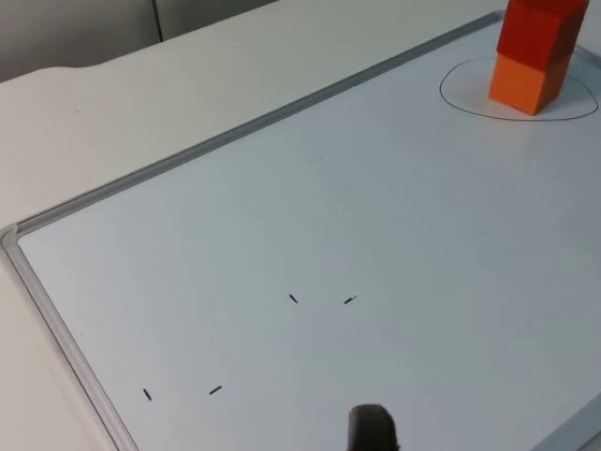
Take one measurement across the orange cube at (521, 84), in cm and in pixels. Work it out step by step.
Physical size ≈ 6.4 cm
Opposite edges: (490, 84), (561, 84)
Apparent size = 561 - 490 = 71 px
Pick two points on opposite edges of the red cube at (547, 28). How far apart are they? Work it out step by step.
Physical size ≈ 6.5 cm
Opposite edges: (505, 15), (576, 37)
Apparent size = sqrt((576 - 505)^2 + (37 - 15)^2) = 74 px
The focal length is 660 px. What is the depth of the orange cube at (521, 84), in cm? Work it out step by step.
Depth = focal length * physical size / apparent size = 660 * 6.4 / 71 = 59.5 cm
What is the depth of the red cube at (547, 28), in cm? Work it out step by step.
Depth = focal length * physical size / apparent size = 660 * 6.5 / 74 = 58.0 cm
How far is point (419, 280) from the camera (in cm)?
49.6
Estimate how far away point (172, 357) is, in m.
0.46
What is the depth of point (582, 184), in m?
0.56
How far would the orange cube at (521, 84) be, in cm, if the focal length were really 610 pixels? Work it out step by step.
Depth = focal length * physical size / apparent size = 610 * 6.4 / 71 = 55.0 cm
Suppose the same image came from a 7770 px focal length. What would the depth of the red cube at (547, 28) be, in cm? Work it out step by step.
Depth = focal length * physical size / apparent size = 7770 * 6.5 / 74 = 682.5 cm
